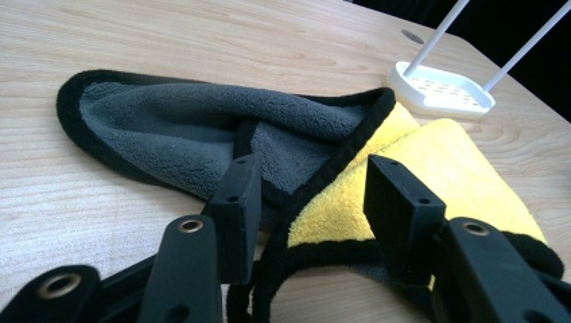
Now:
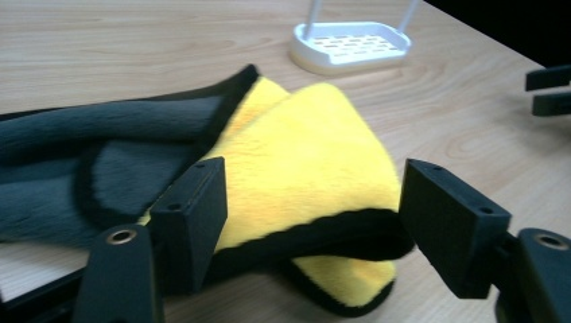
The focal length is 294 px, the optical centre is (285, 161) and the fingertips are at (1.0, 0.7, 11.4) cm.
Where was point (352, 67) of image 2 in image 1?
[438, 112]
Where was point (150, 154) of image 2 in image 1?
[290, 142]
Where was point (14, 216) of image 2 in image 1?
[187, 165]
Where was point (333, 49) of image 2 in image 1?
[423, 91]
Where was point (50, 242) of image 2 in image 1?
[203, 196]
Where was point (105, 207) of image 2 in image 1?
[266, 179]
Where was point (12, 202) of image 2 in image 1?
[189, 153]
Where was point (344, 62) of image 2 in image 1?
[433, 106]
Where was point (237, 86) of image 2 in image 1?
[384, 105]
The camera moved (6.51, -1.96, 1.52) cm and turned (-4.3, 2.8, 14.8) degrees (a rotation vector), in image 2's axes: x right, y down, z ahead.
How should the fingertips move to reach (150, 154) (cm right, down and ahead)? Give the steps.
Match in image 1: (290, 142)
Lens distortion: small
Corrected for the turn = (290, 142) rotated by (4.3, -2.8, -14.8) degrees = (268, 121)
Disparity in x = 268 - 150 = 118 px
Pixels from centre = 268 - 285 = -17 px
Depth = (focal length * move right - pixels from centre * move ahead) / disparity = (294 * 6.51 - (-17) * 1.52) / 118 = (1913.94 - (-25.84)) / 118 = 1939.78 / 118 = 16.4 cm
Right of the camera = (x - centre x) * depth / focal length = (150 - 285) * 16.4 / 294 = -7.5 cm
Down from the camera = (y - centre y) * depth / focal length = (154 - 161) * 16.4 / 294 = -0.4 cm
From the fingertips = (right, down, depth) - fingertips = (-7.5, -0.4, 16.4) - (1.0, 0.7, 11.4) = (-8.5, -1.1, 5.0) cm
Between the fingers? no
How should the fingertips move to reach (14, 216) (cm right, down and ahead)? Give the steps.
Match in image 1: (187, 165)
Lens distortion: small
Corrected for the turn = (187, 165) rotated by (4.3, -2.8, -14.8) degrees = (173, 170)
Disparity in x = 173 - 14 = 159 px
Pixels from centre = 173 - 285 = -112 px
Depth = (focal length * move right - pixels from centre * move ahead) / disparity = (294 * 6.51 - (-112) * 1.52) / 159 = (1913.94 - (-170.24)) / 159 = 2084.18 / 159 = 13.1 cm
Right of the camera ≈ -12.3 cm
Down from the camera ≈ 2.4 cm
From the fingertips = (right, down, depth) - fingertips = (-12.3, 2.4, 13.1) - (1.0, 0.7, 11.4) = (-13.3, 1.7, 1.7) cm
Between the fingers? no
